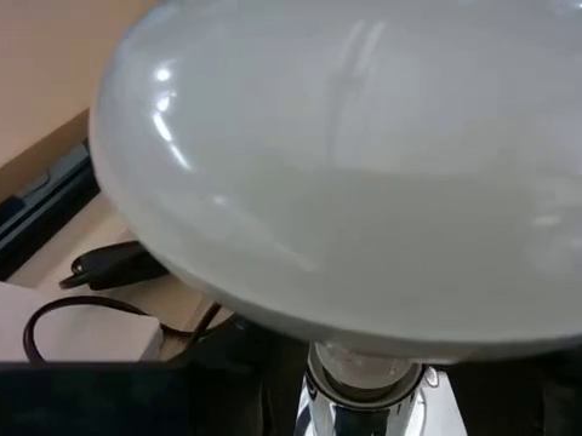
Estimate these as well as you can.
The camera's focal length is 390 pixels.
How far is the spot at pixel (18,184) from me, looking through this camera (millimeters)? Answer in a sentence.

Its depth is about 341 mm.

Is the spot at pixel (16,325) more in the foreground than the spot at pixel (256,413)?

no

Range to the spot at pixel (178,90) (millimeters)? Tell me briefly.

64 mm or so.

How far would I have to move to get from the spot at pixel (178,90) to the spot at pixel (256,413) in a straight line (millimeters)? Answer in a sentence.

It's about 50 mm.

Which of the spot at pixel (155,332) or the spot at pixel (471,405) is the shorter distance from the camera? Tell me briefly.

The spot at pixel (471,405).

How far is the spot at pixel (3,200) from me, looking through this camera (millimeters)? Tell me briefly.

329 mm or so.

